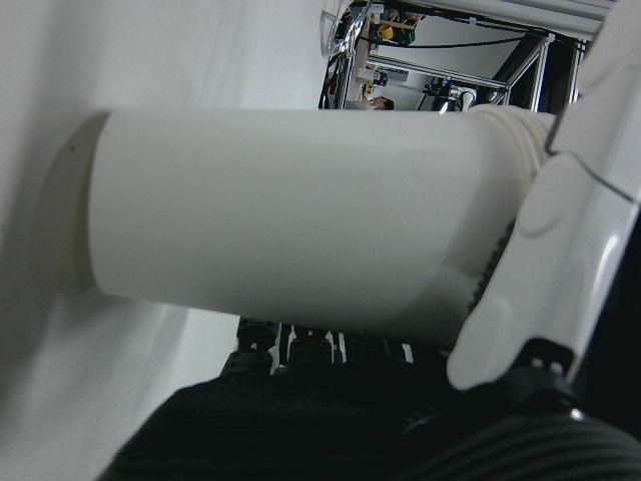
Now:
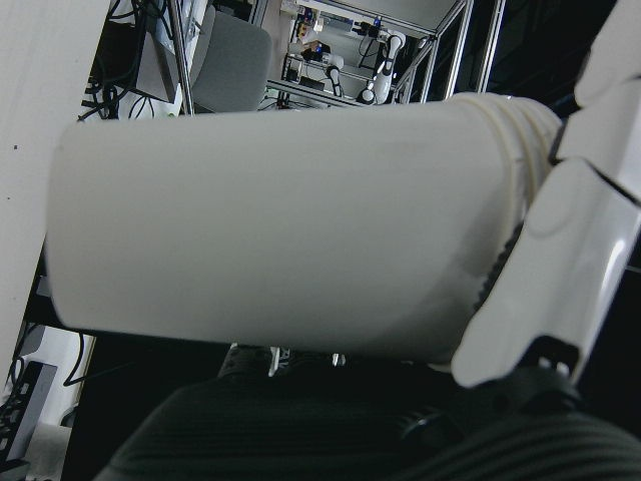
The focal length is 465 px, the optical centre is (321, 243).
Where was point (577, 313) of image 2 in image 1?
moved
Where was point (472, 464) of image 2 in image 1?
on the gripper
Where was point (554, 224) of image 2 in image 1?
moved
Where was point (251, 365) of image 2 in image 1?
on the gripper
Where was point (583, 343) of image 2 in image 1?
on the gripper
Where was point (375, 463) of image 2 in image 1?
on the gripper
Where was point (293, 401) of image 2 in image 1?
on the gripper
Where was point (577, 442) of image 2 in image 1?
on the gripper
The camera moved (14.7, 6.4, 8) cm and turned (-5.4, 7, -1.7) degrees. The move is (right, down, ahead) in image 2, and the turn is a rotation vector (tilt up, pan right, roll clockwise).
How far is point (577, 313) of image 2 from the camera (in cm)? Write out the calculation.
Match in image 1: it moved, so can't triangulate
Estimated depth ≈ 7.5 cm
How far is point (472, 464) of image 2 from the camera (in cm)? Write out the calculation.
Match in image 1: it moves with the camera, so can't triangulate
Estimated depth ≈ 7.0 cm
